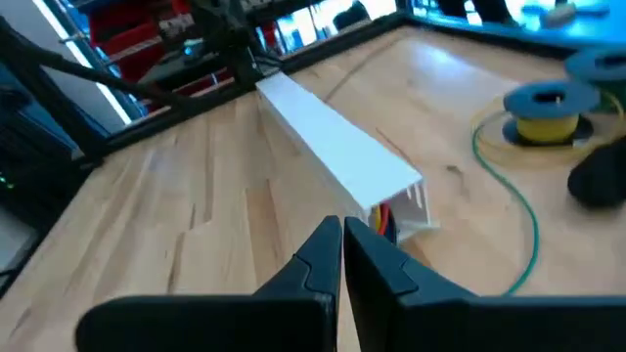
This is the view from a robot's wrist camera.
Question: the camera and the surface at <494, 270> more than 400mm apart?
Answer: No

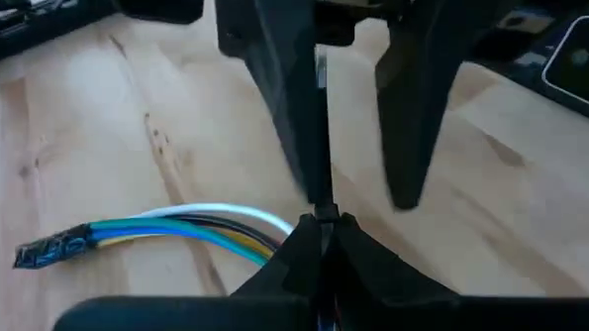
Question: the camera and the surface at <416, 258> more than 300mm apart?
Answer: No

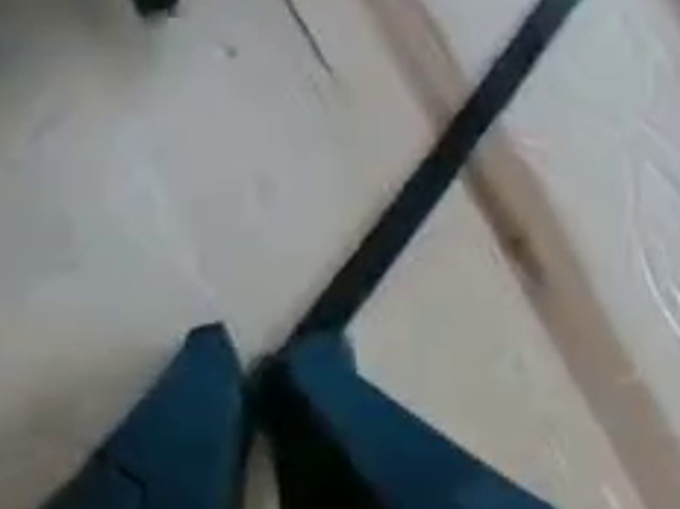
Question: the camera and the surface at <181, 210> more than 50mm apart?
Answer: Yes

